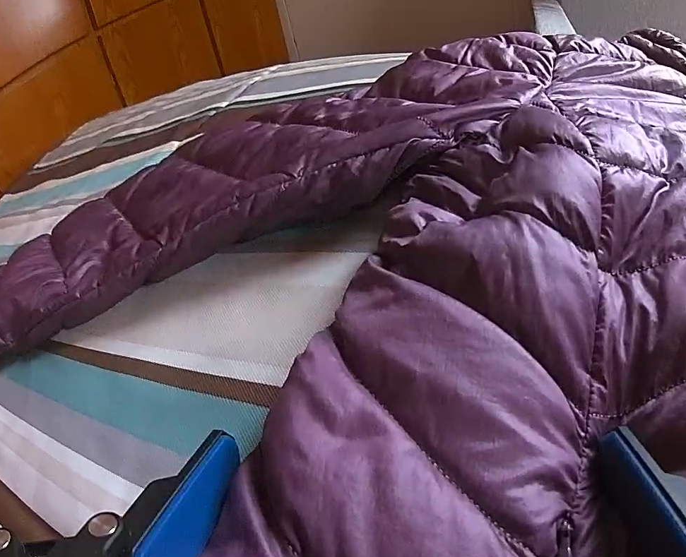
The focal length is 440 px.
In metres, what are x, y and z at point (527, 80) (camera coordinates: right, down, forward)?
(0.091, -0.105, 0.194)

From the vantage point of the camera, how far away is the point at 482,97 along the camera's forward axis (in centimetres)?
19.4

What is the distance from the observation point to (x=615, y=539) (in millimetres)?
67

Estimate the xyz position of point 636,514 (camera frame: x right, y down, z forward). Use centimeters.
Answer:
(6.0, 5.0, 6.6)

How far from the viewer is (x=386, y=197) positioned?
0.18 meters

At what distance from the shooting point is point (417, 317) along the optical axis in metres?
0.11

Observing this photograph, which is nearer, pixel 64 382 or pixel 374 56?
pixel 64 382

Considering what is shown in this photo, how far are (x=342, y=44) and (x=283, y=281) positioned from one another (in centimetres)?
140.0

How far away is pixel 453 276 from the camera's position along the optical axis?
4.49 inches

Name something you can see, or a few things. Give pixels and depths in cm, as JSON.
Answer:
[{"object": "striped bedsheet", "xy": [134, 386], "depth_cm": 15.6}, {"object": "bed", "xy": [85, 379], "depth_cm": 16.6}]

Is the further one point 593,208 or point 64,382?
point 64,382

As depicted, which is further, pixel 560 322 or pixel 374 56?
pixel 374 56

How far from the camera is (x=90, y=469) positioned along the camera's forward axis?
13.1 cm

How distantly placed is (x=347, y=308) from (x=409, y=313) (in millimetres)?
21

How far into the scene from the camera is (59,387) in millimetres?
166

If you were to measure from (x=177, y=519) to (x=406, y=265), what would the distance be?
9.2 centimetres

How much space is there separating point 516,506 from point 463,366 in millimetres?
34

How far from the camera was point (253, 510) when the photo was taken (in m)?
0.09
